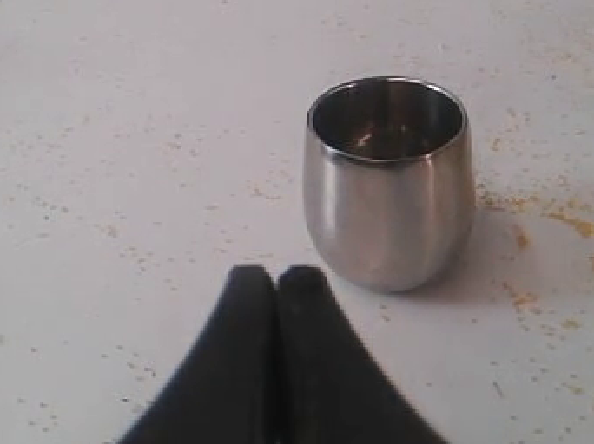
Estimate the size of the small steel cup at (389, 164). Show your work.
True size ≈ 9.3 cm
Opposite edges: (389, 78), (389, 290)
Size in pixels = 290 - 78 = 212 px
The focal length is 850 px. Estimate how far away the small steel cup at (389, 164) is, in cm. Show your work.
Depth = focal length × true size / size in pixels = 850 × 9.3 / 212 = 37.3 cm
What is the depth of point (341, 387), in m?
0.084
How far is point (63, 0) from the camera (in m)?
0.698
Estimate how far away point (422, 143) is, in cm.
38.3
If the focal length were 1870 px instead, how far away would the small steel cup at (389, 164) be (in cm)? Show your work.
Depth = focal length × true size / size in pixels = 1870 × 9.3 / 212 = 82.0 cm
